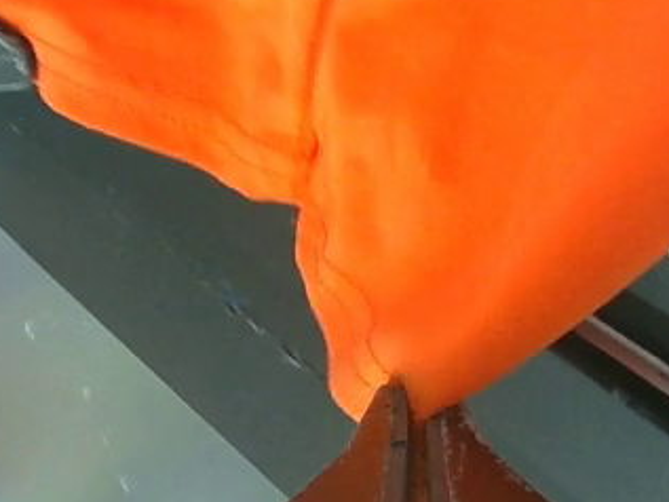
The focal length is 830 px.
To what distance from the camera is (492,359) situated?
14.3cm

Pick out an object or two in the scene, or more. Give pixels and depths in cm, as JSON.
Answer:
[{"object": "orange cloth", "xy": [551, 36], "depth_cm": 15.8}]

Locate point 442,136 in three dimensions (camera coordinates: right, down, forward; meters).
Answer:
(0.023, -0.024, 0.169)

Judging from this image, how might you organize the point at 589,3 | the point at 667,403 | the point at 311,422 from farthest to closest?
the point at 311,422 → the point at 667,403 → the point at 589,3

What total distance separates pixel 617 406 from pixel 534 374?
0.077ft

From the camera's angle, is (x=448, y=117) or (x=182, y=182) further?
(x=182, y=182)

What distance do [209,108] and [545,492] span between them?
5.39 inches

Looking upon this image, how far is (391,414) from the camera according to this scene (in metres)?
0.121

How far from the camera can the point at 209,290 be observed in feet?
0.981

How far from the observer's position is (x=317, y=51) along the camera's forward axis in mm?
193

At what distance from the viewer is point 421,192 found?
0.555 ft

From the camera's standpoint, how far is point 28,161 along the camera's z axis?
36.0cm

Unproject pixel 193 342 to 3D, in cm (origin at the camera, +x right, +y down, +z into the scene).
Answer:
(-5.3, 3.5, 31.9)

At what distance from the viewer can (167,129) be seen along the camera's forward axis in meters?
0.221

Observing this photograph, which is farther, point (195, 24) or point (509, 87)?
point (195, 24)

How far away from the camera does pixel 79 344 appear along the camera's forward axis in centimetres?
39.4

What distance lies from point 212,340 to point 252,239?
0.055 m

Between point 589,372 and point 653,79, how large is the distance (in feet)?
0.272
